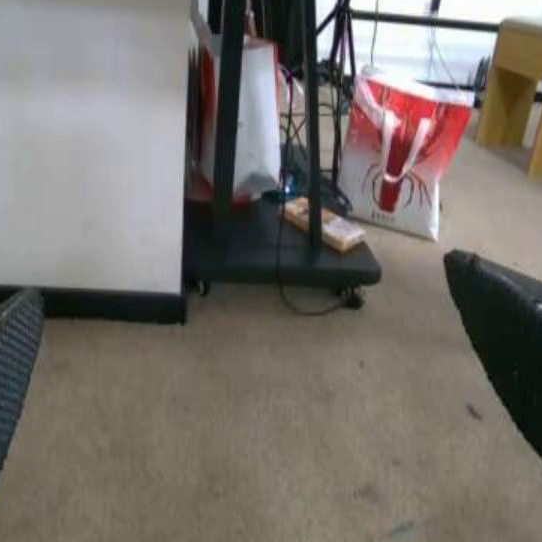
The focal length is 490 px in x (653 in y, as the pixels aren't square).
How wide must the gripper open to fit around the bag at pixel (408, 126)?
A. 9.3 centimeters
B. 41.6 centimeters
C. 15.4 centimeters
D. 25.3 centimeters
D

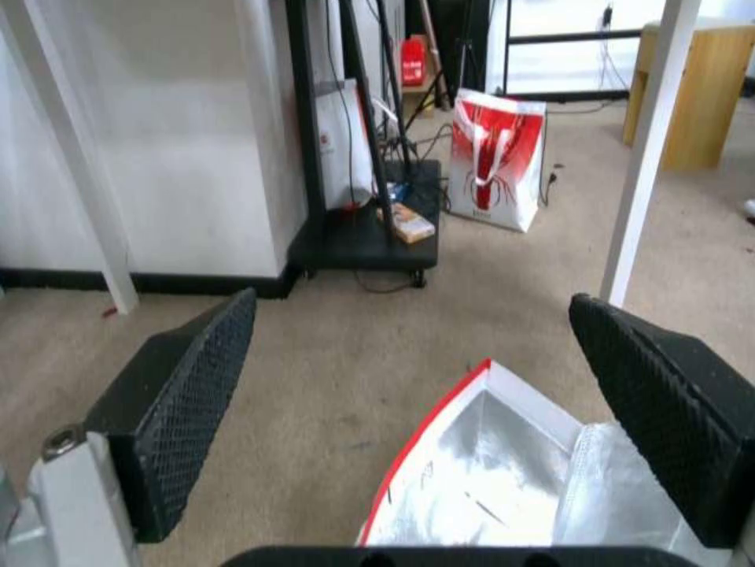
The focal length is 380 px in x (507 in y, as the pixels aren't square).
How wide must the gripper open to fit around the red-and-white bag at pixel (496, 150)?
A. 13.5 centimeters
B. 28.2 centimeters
B

